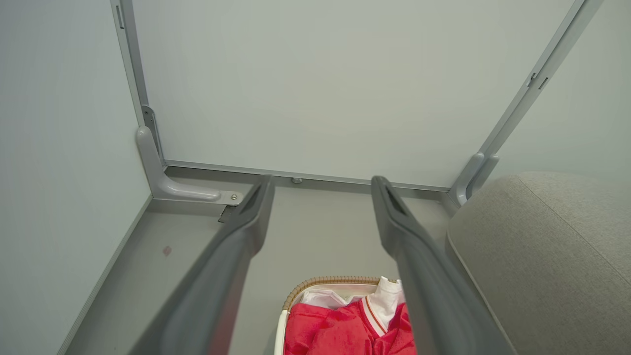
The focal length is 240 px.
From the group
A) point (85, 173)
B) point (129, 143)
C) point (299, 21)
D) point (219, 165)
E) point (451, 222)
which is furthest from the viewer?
point (219, 165)

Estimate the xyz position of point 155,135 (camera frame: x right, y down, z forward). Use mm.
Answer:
(-419, -89, 612)

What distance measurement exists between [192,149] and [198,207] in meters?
0.164

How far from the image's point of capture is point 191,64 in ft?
1.729

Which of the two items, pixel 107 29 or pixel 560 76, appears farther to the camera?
pixel 560 76

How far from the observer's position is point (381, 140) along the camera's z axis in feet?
2.341

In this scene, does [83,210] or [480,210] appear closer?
[83,210]

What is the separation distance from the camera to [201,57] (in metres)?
0.521

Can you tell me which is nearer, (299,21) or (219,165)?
(299,21)

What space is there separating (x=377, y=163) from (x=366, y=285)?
41.7 cm

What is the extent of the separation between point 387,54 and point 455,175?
0.517m

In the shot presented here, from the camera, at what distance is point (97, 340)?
0.395 metres

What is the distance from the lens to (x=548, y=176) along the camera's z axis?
49.9 cm

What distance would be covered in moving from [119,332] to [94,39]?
1.620 feet

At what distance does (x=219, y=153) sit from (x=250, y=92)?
20.7cm

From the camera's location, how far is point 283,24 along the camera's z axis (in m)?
0.501

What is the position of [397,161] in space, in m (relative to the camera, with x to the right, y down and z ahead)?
(0.258, -0.026, 0.771)

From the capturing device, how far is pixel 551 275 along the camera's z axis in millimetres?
379

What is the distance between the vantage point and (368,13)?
0.507m

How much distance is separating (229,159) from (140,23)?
0.365 metres

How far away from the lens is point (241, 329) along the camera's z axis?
18.17 inches

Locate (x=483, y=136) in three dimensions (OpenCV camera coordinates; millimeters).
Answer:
(525, -103, 748)

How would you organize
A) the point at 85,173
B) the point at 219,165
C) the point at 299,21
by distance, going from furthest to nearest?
the point at 219,165 > the point at 299,21 > the point at 85,173
